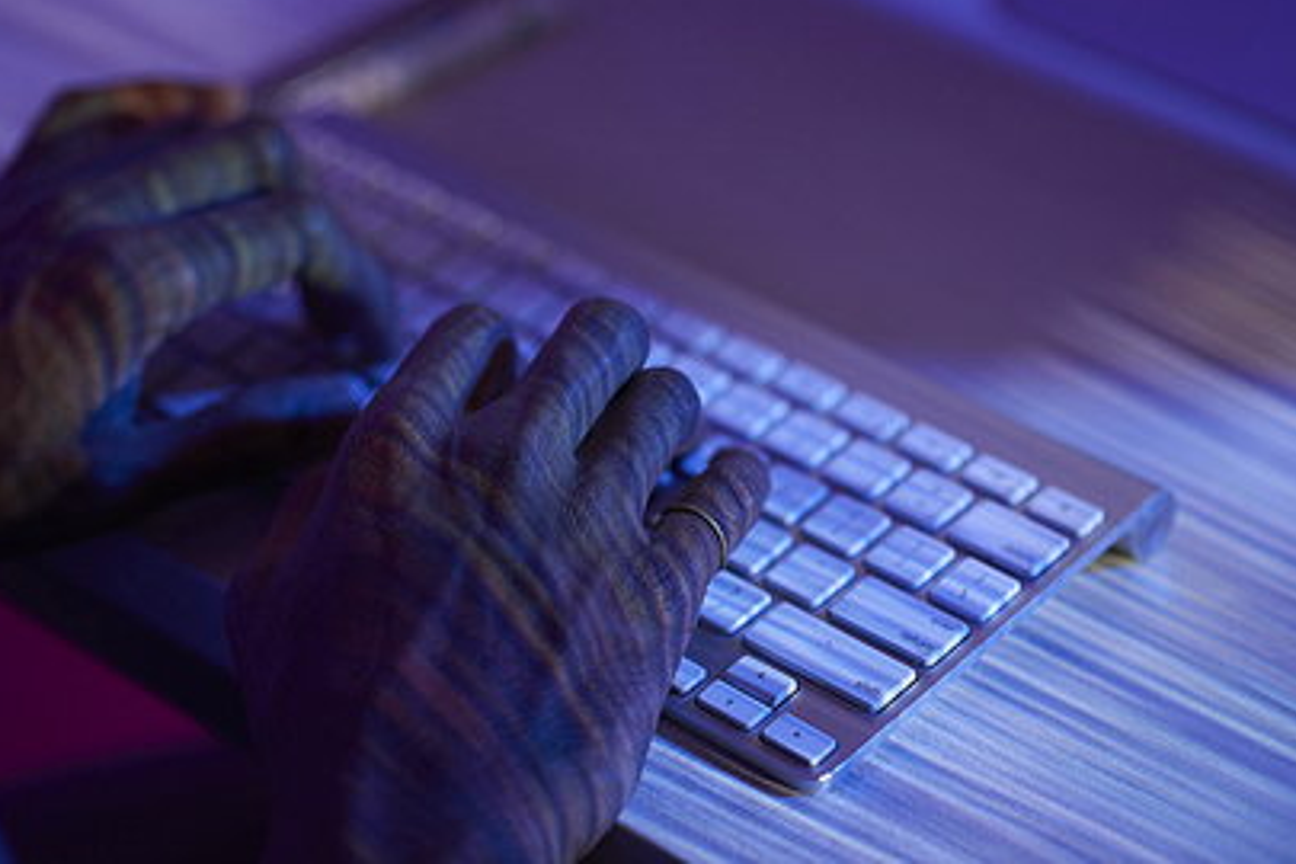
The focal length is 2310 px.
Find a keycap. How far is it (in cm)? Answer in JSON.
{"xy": [830, 657], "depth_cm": 54.4}
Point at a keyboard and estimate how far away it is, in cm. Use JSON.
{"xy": [769, 379], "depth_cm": 62.3}
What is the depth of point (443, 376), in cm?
55.7
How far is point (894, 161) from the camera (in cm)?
74.1
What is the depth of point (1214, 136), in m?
0.746
